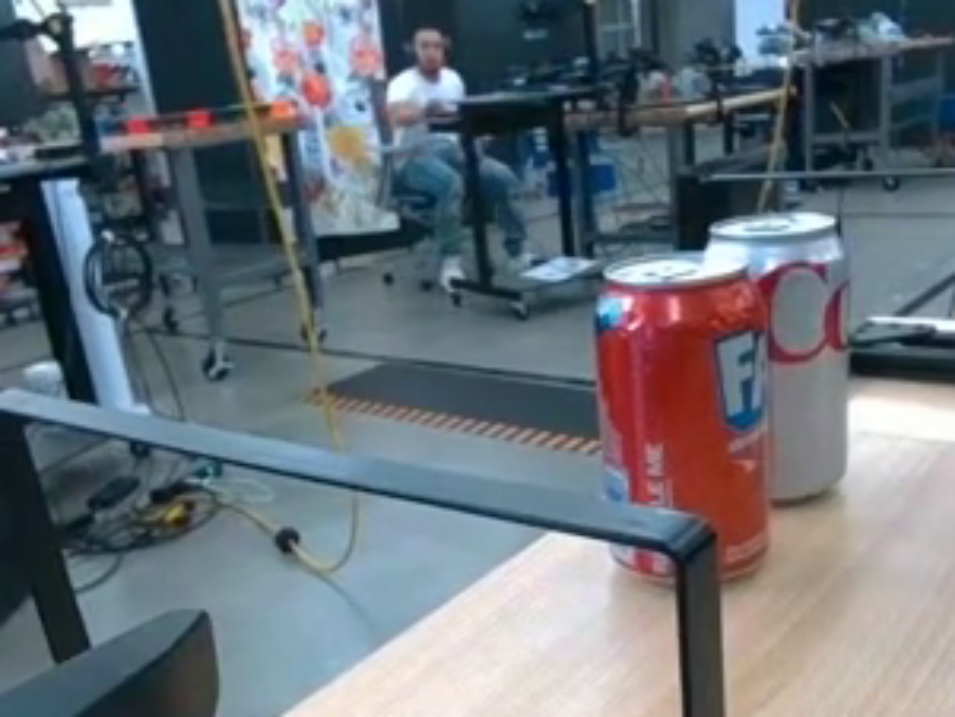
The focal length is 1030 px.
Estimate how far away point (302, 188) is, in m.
4.710
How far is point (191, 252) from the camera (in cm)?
424.9
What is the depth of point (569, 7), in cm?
424.2
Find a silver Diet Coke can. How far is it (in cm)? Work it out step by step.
Location: (778, 245)
Edges: (766, 216), (836, 483)
Span in the image = √((836 - 766)² + (483 - 216)²) = 276 px
Real span ≈ 12.7 cm
Depth = focal length × real span / span in the image = 1030 × 12.7 / 276 = 47.4 cm
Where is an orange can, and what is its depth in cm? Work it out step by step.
Location: (680, 322)
Edges: (601, 415), (766, 415)
Span in the image = 766 - 601 = 165 px
Real span ≈ 6.3 cm
Depth = focal length × real span / span in the image = 1030 × 6.3 / 165 = 39.3 cm
